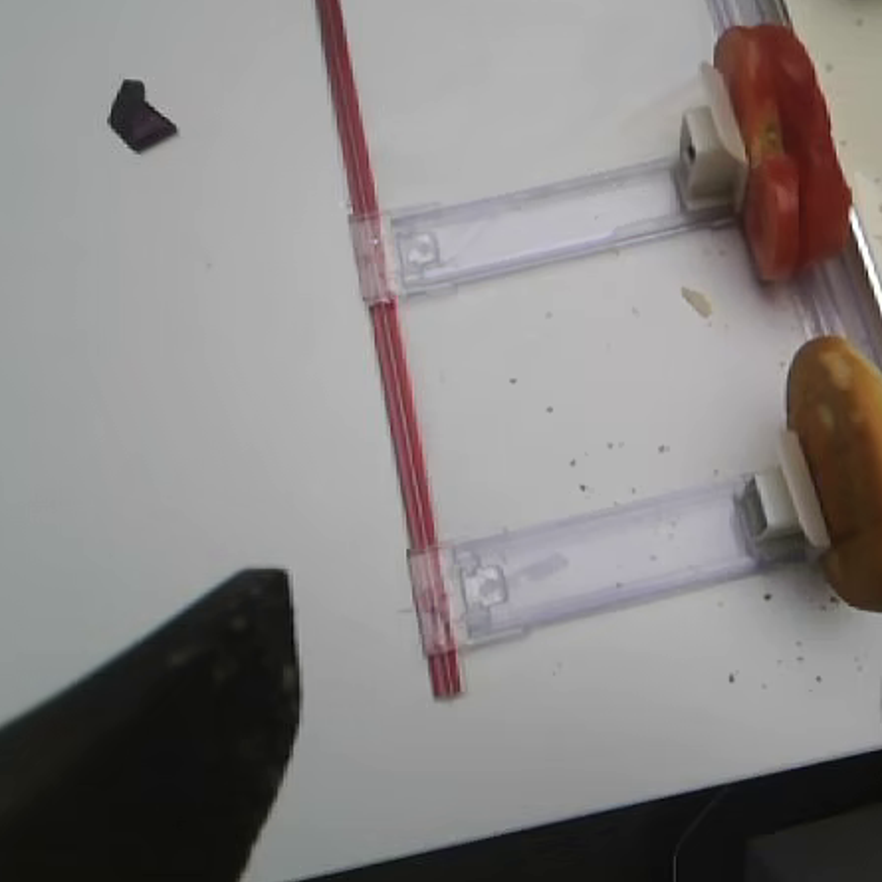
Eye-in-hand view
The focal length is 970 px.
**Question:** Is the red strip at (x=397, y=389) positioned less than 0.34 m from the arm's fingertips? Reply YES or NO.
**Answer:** YES

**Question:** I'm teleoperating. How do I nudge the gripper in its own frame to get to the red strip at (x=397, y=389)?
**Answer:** 0.072 m left, then 0.060 m down, then 0.252 m forward

